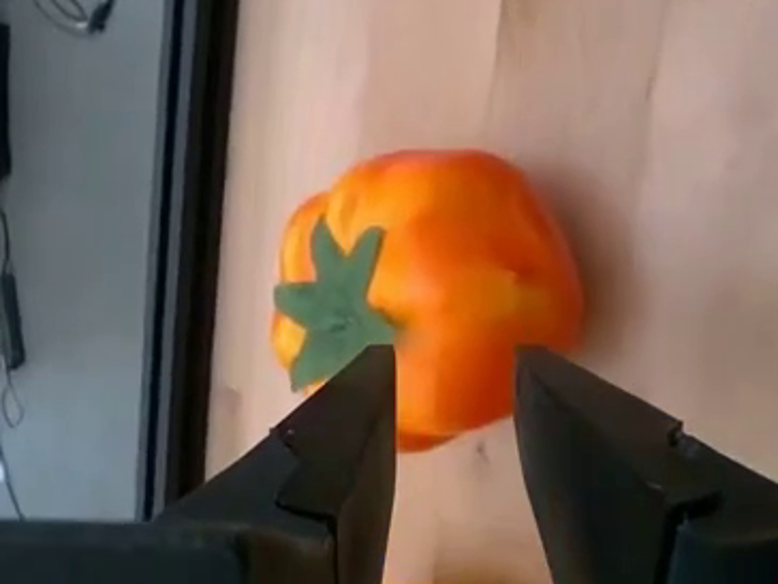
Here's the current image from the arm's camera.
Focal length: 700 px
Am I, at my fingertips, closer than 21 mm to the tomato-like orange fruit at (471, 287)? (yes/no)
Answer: No
